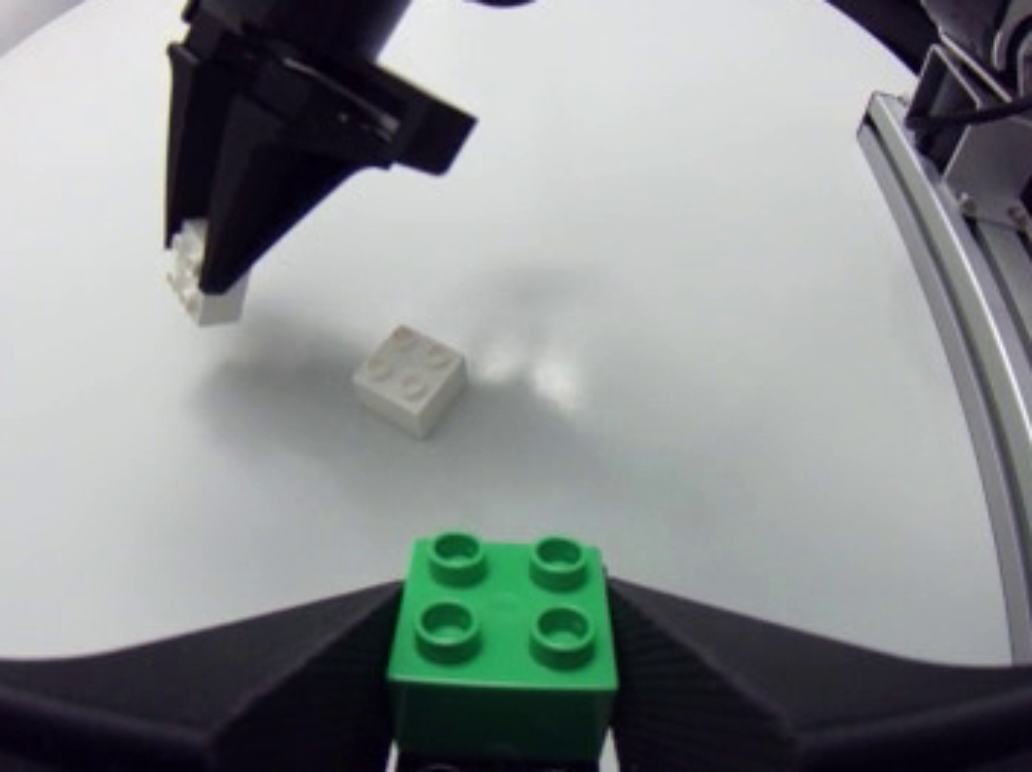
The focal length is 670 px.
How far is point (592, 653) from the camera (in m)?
0.084
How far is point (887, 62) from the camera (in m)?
0.432
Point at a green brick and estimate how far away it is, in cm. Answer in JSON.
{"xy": [501, 671], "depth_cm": 8.2}
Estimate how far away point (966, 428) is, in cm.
25.0
